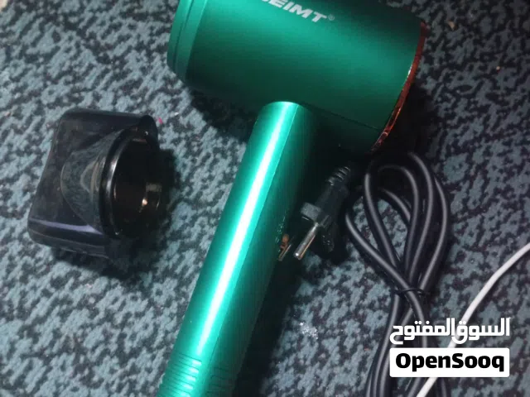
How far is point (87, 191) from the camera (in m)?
0.27
